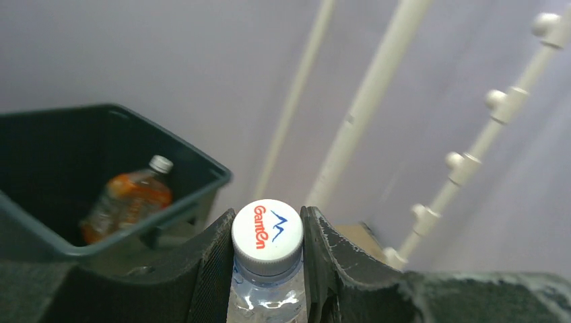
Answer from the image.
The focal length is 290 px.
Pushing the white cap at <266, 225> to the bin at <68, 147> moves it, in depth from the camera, farther
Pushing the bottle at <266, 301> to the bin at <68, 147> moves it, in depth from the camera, farther
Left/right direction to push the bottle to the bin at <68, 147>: left.
